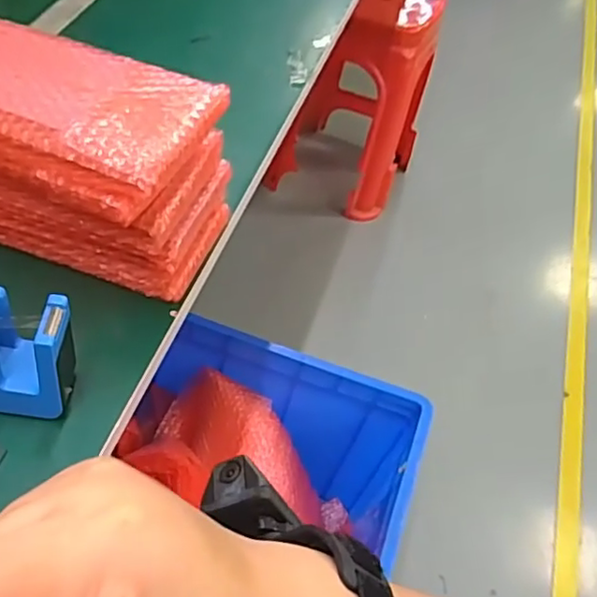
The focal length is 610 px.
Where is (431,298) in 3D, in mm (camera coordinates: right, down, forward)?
(312, 23, 1640)

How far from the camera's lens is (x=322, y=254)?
1745 mm

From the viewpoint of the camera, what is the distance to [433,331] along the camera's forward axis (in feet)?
5.314

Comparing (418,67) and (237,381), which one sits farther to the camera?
(418,67)

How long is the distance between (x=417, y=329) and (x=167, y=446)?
0.865 meters

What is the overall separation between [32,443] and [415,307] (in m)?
1.344

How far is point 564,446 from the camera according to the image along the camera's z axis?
1433 mm

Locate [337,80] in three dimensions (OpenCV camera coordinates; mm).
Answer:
(86, -592, 1999)

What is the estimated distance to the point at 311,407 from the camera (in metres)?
1.066

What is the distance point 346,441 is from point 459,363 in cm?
57.1

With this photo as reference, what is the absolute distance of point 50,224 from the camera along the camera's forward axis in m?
0.478

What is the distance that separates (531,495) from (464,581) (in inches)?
10.06

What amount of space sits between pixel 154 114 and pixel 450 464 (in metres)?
1.140

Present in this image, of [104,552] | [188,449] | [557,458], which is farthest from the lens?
[557,458]

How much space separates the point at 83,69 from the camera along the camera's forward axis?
478 millimetres

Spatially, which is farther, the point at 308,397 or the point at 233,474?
the point at 308,397

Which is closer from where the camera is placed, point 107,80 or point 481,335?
point 107,80

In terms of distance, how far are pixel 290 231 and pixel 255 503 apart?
1.498 metres

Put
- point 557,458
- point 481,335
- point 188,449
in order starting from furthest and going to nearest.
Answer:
1. point 481,335
2. point 557,458
3. point 188,449

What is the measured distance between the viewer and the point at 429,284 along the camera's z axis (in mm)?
1649

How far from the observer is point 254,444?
0.984m

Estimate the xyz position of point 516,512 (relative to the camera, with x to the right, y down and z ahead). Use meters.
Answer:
(0.434, 0.441, 1.290)

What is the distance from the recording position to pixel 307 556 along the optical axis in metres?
0.209
